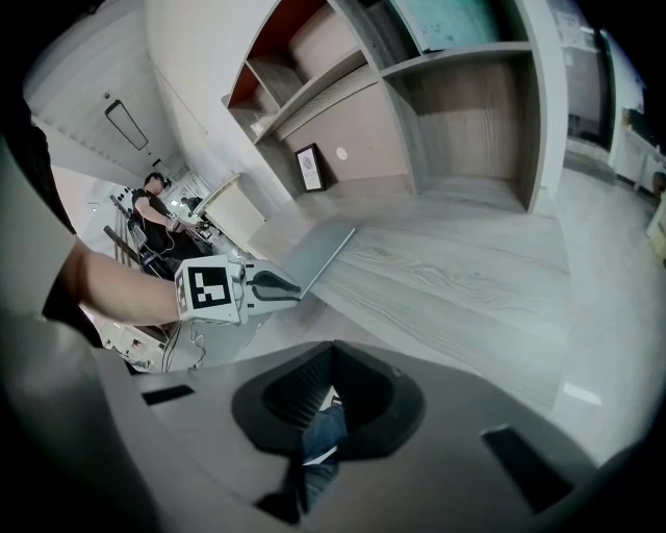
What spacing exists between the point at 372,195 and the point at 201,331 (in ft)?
6.514

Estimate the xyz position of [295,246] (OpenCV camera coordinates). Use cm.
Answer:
(-11.2, -5.4, 45.0)

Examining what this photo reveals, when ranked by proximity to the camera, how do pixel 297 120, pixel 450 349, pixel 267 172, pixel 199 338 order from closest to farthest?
pixel 450 349 < pixel 297 120 < pixel 267 172 < pixel 199 338

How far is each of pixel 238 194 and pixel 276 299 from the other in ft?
3.767

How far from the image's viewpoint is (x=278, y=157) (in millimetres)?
648

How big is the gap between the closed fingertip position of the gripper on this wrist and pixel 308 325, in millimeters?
950

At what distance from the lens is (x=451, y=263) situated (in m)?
0.209

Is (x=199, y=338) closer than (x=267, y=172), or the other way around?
(x=267, y=172)

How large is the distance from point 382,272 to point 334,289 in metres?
0.093

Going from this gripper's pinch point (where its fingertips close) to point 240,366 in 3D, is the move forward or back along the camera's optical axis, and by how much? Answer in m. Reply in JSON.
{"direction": "back", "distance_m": 0.046}

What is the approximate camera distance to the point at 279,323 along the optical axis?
922 millimetres

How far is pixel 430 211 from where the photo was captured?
0.961 ft

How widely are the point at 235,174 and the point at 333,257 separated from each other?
123.4cm

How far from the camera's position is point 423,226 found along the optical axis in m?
0.280

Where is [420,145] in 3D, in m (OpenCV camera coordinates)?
(0.212, -0.290, 0.298)

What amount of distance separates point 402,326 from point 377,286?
0.250ft

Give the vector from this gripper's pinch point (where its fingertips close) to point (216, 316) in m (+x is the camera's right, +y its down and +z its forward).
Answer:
(-0.137, 0.012, 0.056)

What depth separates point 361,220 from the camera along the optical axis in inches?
15.20

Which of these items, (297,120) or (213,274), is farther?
(297,120)

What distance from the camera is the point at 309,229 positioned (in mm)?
484

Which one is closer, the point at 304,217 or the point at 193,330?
the point at 304,217

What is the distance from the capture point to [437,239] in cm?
24.6

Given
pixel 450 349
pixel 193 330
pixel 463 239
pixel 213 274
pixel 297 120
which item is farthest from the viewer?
pixel 193 330

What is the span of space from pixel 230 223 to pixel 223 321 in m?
1.146

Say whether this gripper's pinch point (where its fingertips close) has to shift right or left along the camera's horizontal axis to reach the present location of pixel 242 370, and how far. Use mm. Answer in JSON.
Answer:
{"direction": "left", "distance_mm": 34}

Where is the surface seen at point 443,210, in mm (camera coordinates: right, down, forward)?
(228, -111, 277)

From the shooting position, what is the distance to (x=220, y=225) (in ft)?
3.579
